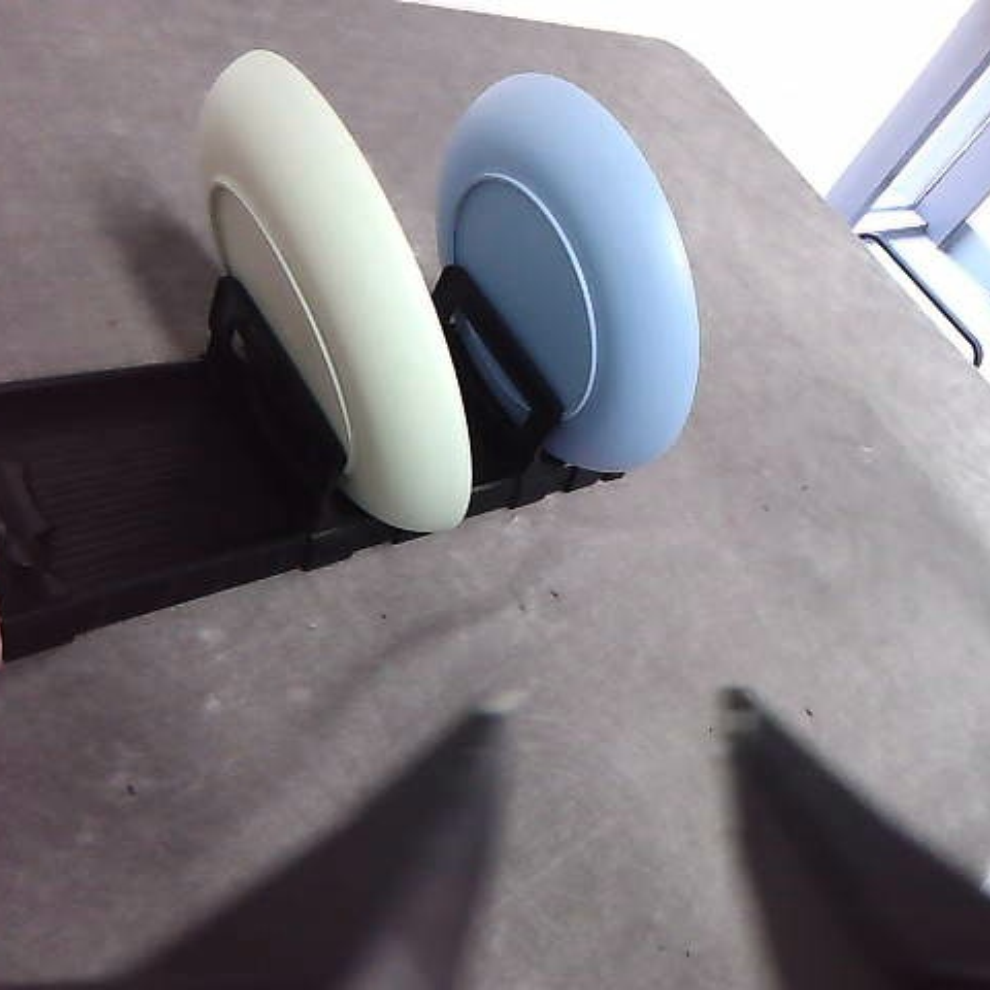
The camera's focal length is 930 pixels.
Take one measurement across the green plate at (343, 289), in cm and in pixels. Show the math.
Actual size ≈ 17.9 cm
Edge pixels: (221, 77), (461, 521)
Apparent size = √((461 − 221)² + (521 − 77)²) = 505 px
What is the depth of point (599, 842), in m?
0.42
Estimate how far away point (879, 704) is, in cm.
57.3
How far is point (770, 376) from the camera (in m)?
0.74
